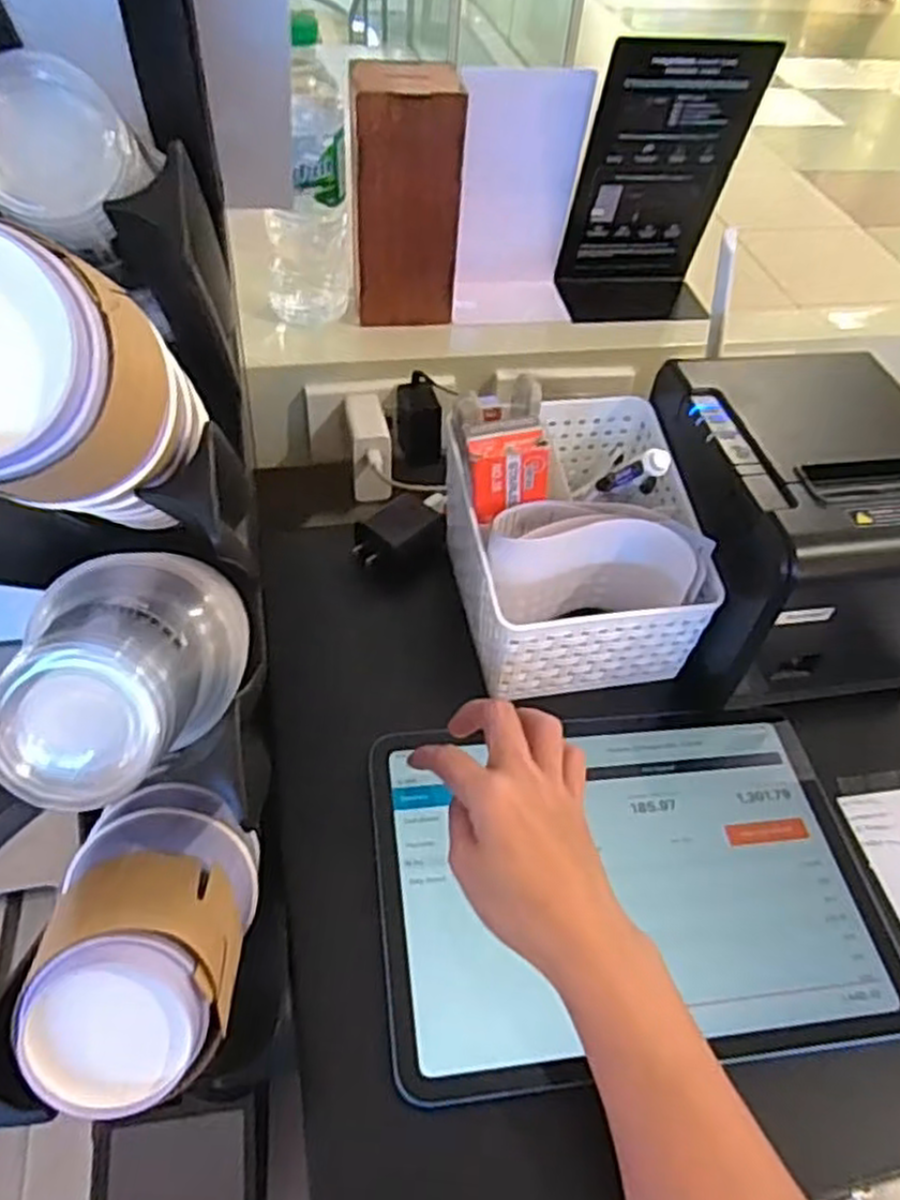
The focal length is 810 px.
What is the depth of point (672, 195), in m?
0.627
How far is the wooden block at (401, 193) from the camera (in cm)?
60.7
